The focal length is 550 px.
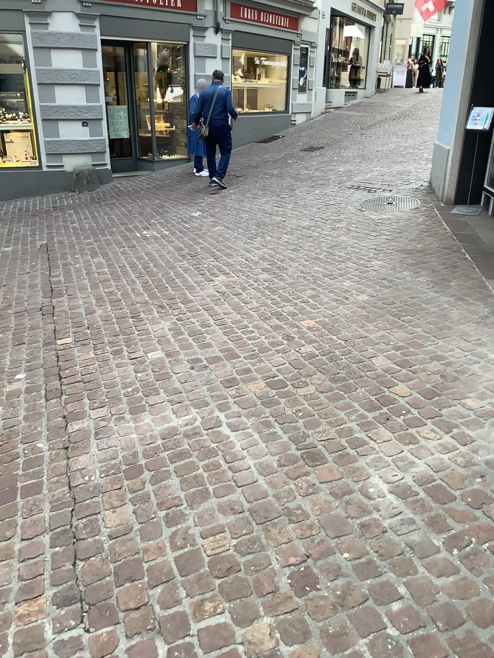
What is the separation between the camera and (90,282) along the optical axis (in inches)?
192

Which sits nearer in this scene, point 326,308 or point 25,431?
point 25,431

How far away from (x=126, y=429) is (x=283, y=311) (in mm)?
1629

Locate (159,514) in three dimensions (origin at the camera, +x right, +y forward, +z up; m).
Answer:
(-0.33, 2.07, -0.73)

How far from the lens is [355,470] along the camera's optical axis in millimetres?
2223

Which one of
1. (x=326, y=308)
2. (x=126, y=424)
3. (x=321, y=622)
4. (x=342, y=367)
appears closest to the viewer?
(x=321, y=622)

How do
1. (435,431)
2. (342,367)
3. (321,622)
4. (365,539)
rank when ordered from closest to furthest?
1. (321,622)
2. (365,539)
3. (435,431)
4. (342,367)

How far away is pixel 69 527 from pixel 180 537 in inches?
17.4

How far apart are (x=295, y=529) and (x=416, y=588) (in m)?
0.44

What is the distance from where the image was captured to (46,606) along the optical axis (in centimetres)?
175

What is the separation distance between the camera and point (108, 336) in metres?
3.73

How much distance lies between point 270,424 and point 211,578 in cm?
91

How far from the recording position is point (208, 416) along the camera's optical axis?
269 centimetres

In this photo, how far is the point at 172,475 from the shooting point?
89.7 inches

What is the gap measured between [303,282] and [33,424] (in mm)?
2407

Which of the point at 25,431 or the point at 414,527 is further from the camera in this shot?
the point at 25,431

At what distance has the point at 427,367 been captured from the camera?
9.86 feet

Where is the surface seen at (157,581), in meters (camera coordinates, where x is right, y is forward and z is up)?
(-0.29, 1.79, -0.85)

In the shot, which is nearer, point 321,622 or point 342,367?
point 321,622

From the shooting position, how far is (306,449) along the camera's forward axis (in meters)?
2.38

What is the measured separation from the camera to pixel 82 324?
13.1 ft

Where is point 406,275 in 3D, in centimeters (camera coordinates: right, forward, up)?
(130, 443, 38)

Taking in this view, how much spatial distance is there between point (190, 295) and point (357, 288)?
1.31 meters
